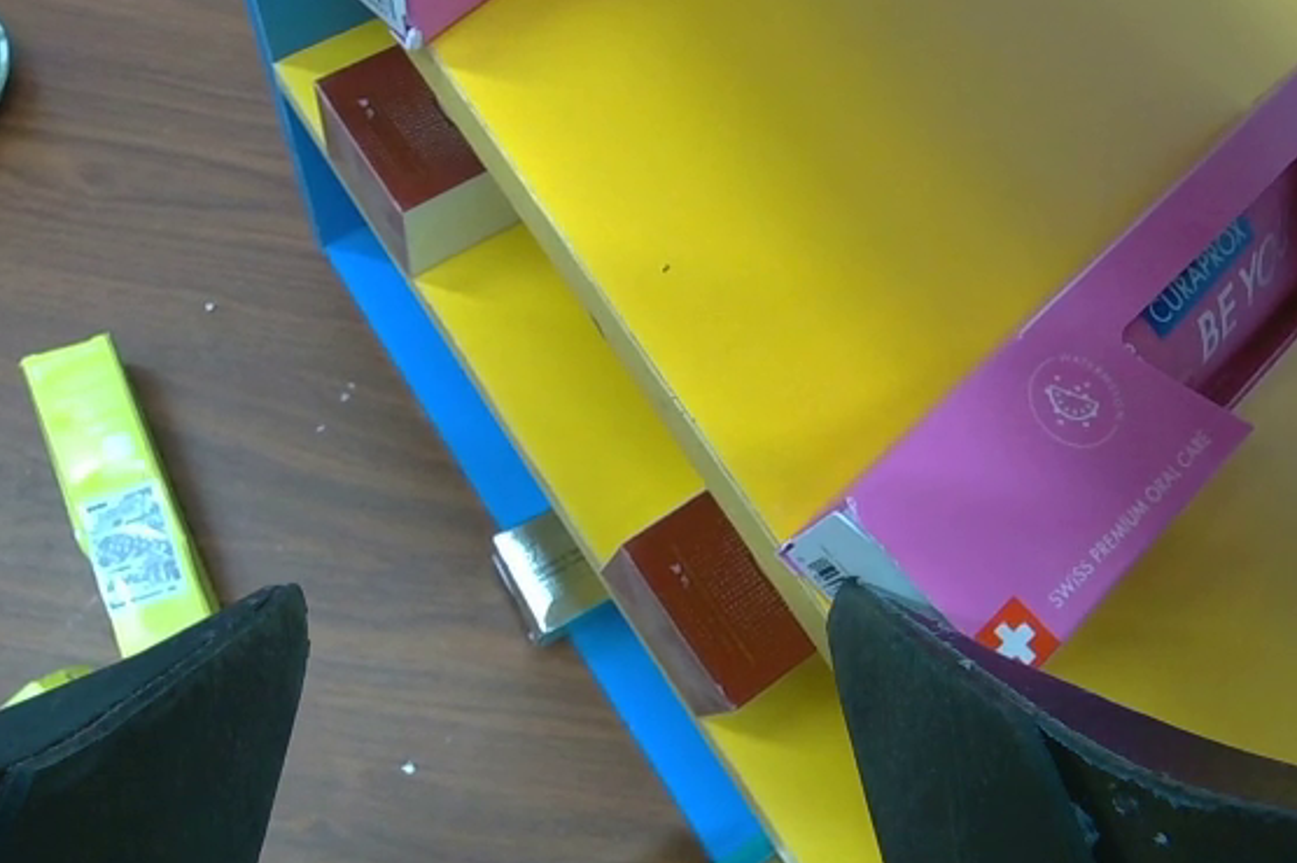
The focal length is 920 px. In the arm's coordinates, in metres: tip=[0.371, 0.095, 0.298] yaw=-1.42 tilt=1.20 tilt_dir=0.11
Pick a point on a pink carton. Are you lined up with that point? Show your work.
Pink carton: at (1043, 467)
Going straight down, the gripper lands at: (505, 727)
Gap right in the picture ≈ 0.071 m
Gap up in the picture ≈ 0.017 m
Picture right, in the arm's axes = (cos(yaw), sin(yaw)) = (cos(-1.42), sin(-1.42)) = (0.150, -0.989)
Picture up, in the arm's axes = (-sin(yaw), cos(yaw)) = (0.989, 0.150)
Move = gap right × picture right + gap up × picture up = 0.071 × (0.150, -0.989) + 0.017 × (0.989, 0.150) = (0.027, -0.068) m
Target = tip + move = (0.371, 0.095) + (0.027, -0.068) = (0.398, 0.027) m
Length of the move = √(0.027² + (-0.068)²) = 0.073 m
Lined up (within 0.02 m)? 0.073 ≥ 0.02, so no
